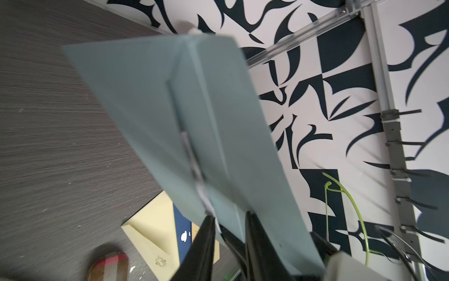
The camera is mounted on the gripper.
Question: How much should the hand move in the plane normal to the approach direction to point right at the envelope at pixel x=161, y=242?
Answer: left: 15.4 cm, down: 28.0 cm

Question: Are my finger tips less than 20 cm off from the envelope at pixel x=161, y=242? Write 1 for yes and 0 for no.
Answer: 0

